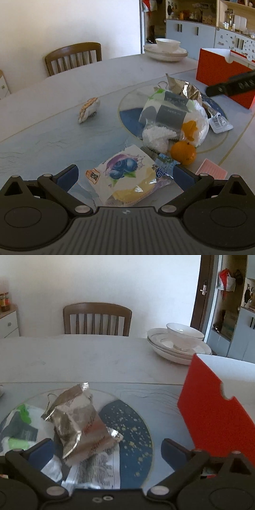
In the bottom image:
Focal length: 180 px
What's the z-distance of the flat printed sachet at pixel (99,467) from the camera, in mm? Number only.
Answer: 186
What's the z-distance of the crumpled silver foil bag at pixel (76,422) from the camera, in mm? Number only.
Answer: 189
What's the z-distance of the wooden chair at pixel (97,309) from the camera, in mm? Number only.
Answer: 1080
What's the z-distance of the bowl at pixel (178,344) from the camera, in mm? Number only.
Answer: 478
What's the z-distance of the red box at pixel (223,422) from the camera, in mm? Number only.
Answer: 192
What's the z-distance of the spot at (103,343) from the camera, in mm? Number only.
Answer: 547
